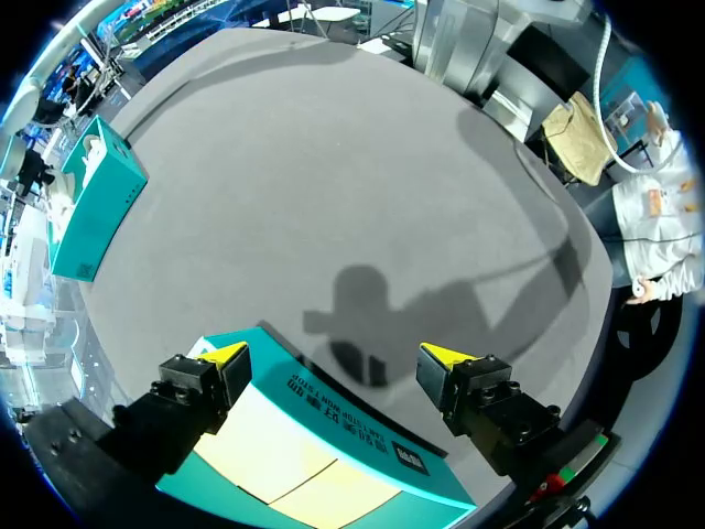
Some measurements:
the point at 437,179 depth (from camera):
34 centimetres
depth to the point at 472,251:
32 centimetres
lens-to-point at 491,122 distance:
37 centimetres
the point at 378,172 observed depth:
34 centimetres
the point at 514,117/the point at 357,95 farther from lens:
The point at 514,117
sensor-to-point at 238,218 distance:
33 centimetres
